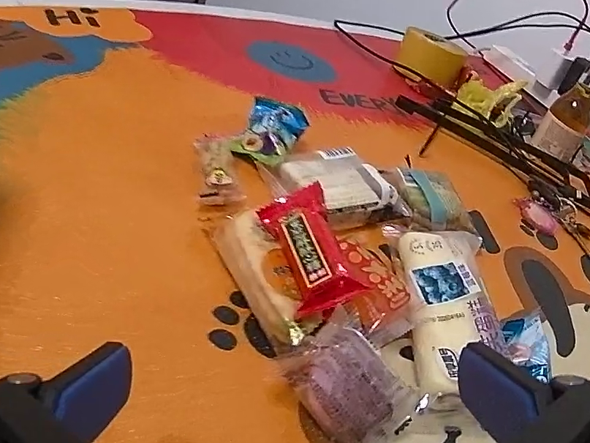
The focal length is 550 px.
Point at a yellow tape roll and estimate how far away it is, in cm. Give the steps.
Position in the image: (430, 54)
Edges: (400, 43), (460, 70)
Size in pixels = sqrt((460 - 400)^2 + (70 - 43)^2) = 66 px
Actual size ≈ 7.8 cm
Depth = focal length * actual size / size in pixels = 550 * 7.8 / 66 = 65.0 cm
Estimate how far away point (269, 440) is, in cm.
21.5
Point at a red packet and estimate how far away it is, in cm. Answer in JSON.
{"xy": [295, 220], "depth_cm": 26.3}
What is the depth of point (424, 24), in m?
1.156
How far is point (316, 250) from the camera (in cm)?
24.9
